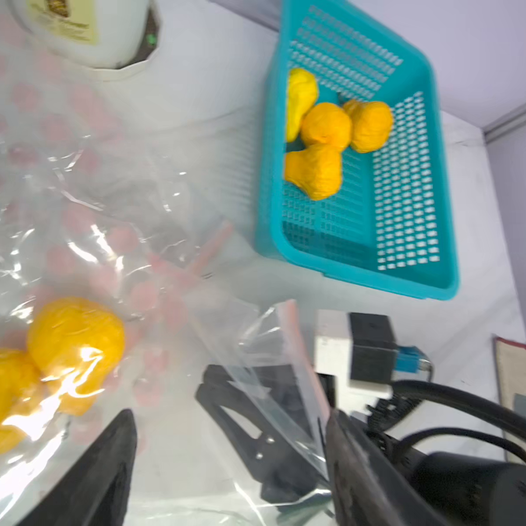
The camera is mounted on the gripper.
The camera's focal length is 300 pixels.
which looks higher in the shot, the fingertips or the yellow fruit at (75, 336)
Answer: The yellow fruit at (75, 336)
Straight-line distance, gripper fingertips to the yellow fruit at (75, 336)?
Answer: Roughly 18.5 cm
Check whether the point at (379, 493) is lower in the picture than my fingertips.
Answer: Yes
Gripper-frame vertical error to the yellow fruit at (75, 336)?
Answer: 6.6 cm down
